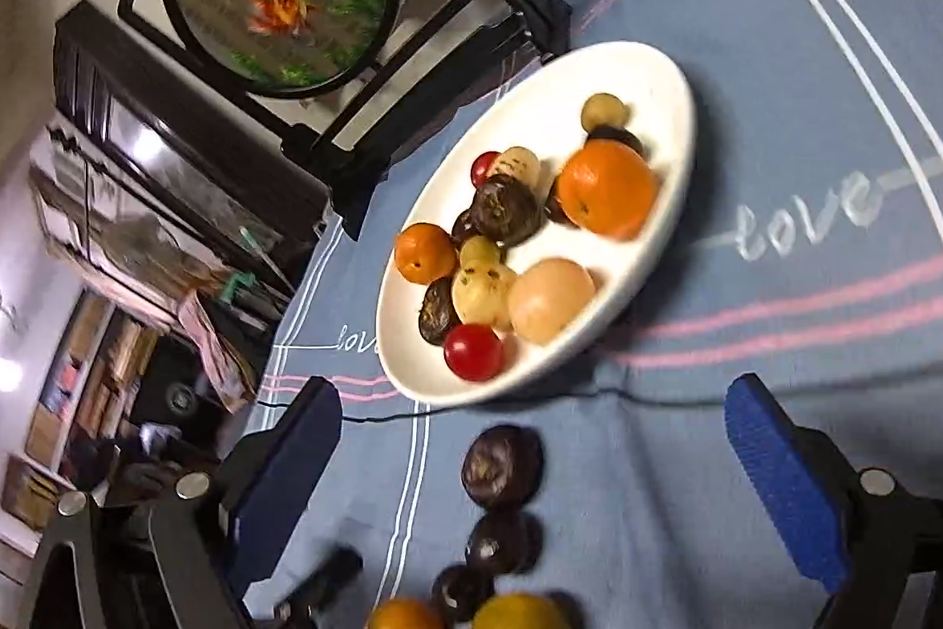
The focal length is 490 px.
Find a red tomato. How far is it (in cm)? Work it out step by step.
Location: (473, 348)
Edges: (443, 353), (504, 353)
Size in the image = 504 − 443 = 61 px
Physical size ≈ 3.1 cm
Depth = focal length × physical size ÷ size in the image = 490 × 3.1 ÷ 61 = 24.9 cm
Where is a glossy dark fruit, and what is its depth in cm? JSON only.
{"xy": [504, 460], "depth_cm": 20.7}
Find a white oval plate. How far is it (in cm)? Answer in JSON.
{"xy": [536, 116], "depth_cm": 36.4}
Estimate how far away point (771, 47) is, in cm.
22.9
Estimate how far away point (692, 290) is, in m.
0.203
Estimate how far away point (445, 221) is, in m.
0.389
